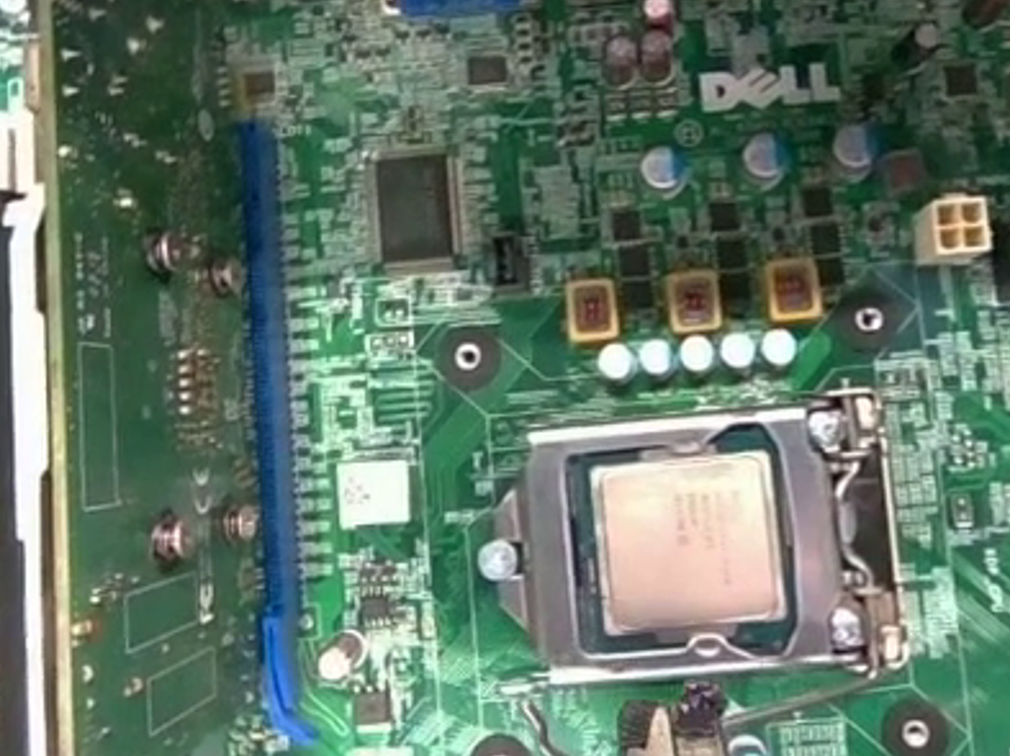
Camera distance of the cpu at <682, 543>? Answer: About 18.2 cm.
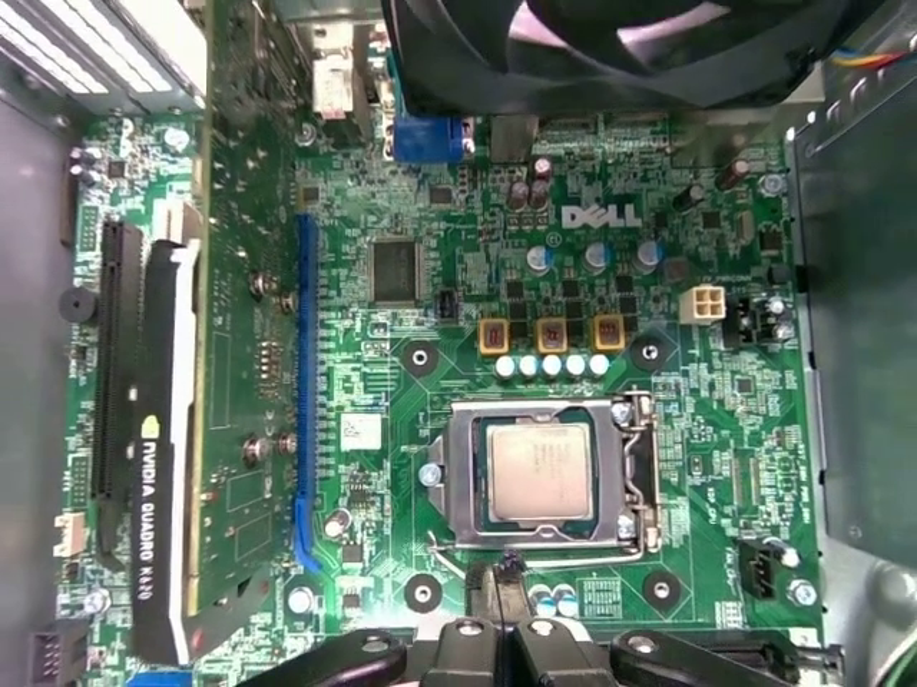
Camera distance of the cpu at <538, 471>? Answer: About 17.8 cm.
